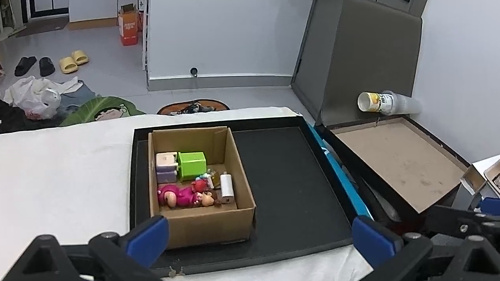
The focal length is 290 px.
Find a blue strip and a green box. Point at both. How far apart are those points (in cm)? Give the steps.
Blue strip: pixel (348, 189), depth ≈ 63.2 cm
Green box: pixel (191, 162), depth ≈ 54.6 cm
Difference across the image ≈ 33.6 cm
Depth difference = 63.2 - 54.6 = 8.6 cm
Total distance = √(difference across the image² + depth difference²) = √(33.6² + 8.6²) = 34.7 cm
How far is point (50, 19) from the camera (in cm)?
232.2
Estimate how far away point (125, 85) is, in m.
1.64
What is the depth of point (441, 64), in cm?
86.4
